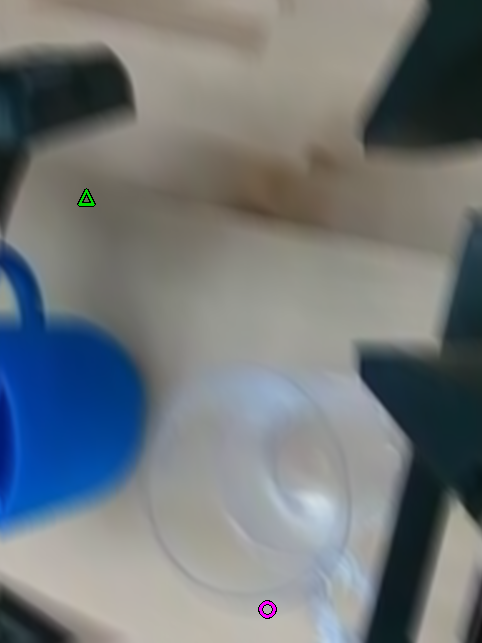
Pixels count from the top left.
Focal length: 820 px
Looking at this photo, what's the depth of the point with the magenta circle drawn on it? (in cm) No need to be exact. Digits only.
34
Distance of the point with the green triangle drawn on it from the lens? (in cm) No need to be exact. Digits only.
39
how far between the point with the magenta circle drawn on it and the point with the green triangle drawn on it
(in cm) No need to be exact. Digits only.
20
